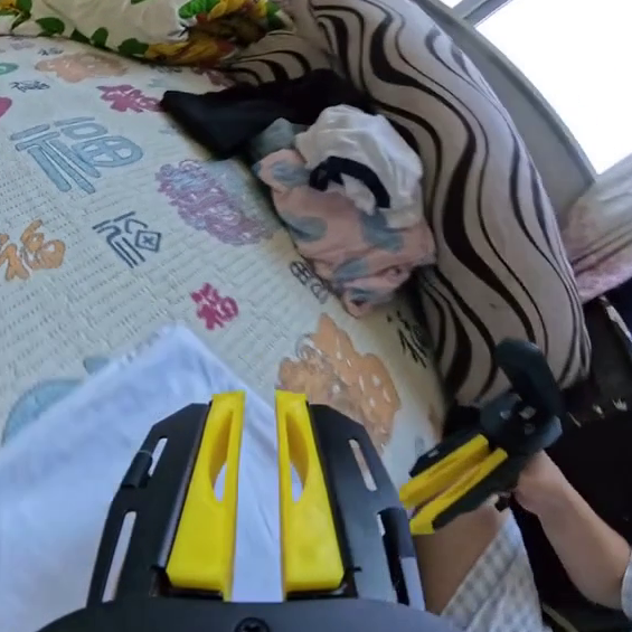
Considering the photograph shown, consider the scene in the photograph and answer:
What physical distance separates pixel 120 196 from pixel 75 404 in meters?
0.20

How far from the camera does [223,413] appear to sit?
0.10 meters

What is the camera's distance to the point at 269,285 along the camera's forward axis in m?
0.30

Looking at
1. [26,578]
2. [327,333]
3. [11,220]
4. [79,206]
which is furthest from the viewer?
[327,333]

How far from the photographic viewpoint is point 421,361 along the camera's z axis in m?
0.42

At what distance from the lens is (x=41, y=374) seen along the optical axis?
139 millimetres

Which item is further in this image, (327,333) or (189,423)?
(327,333)

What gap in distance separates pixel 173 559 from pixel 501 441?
0.25m

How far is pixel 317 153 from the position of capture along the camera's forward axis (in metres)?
0.35

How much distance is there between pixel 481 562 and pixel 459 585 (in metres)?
0.03

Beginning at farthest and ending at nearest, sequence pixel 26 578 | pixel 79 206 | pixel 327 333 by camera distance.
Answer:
pixel 327 333
pixel 79 206
pixel 26 578

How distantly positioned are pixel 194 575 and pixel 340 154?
360mm

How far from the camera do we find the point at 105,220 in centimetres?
22.2

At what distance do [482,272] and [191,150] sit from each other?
373 mm

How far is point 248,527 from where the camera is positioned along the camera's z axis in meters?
0.17

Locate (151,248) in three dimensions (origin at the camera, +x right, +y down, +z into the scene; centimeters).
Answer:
(-13.3, -6.1, 23.7)

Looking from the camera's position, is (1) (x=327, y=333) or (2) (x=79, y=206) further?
(1) (x=327, y=333)

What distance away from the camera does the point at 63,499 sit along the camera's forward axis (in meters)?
0.11

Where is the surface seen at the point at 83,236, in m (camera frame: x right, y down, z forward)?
(-0.176, -0.073, 0.202)

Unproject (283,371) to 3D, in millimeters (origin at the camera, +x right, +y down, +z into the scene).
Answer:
(-27, 46, 260)

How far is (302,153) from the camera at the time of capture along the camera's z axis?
1.216ft

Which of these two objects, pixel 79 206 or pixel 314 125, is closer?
pixel 79 206

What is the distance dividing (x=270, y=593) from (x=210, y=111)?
0.53m
